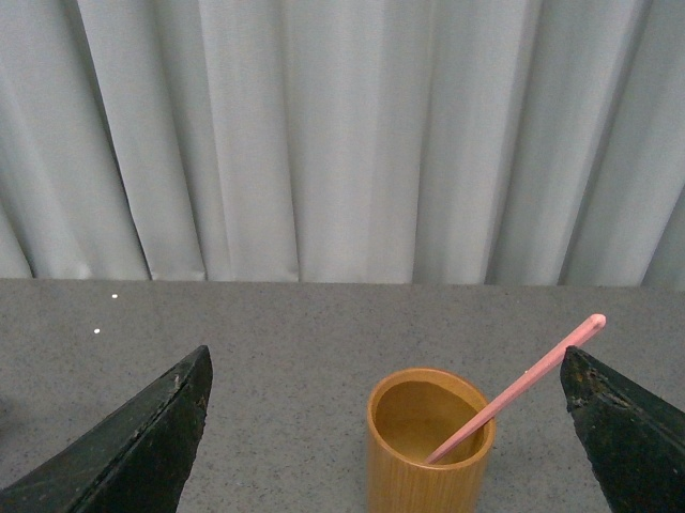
what sideways move puts the gripper in line with the cup located at (417, 406)?
48 mm right
up or down, gripper frame, gripper line to the cup located at (417, 406), how far
187 mm down
how far do the fingers have to go forward to get to the cup located at (417, 406)
149 mm
